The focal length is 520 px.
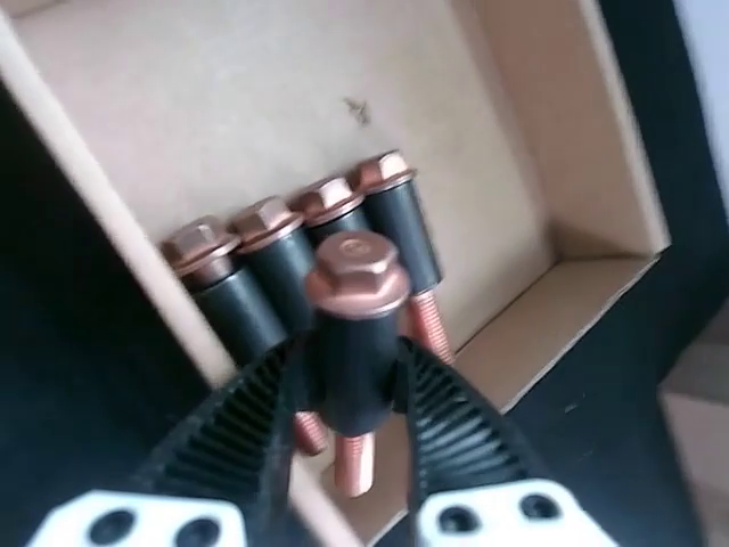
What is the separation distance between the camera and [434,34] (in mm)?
200

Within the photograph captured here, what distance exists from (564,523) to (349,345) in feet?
0.17

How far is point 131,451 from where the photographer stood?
14.8cm

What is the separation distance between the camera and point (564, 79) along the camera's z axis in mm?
199

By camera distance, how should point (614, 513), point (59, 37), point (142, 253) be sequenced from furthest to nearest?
point (614, 513) > point (59, 37) > point (142, 253)

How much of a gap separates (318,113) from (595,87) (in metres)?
0.10

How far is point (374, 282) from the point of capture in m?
0.10

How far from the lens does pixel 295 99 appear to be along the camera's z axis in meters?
0.17

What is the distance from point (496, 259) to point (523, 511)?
14.7 cm

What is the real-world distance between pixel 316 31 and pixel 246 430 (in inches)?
5.32

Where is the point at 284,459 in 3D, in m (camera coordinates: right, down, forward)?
(-0.014, 0.036, 0.097)

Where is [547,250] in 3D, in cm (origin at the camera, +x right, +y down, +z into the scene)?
(8.4, -0.7, 23.1)

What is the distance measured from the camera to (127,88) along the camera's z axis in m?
0.14

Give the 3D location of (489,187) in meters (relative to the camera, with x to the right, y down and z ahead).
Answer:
(0.054, -0.032, 0.214)

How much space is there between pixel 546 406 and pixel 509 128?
122mm

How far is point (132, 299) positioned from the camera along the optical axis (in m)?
0.15

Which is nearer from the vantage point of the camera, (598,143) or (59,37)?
(59,37)

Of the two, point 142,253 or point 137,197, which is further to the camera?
point 137,197

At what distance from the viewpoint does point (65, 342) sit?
0.14 m

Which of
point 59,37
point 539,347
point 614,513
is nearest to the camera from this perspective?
point 59,37

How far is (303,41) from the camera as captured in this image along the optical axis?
0.17 metres

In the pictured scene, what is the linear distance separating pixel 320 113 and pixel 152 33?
55mm

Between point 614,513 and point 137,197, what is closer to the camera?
point 137,197
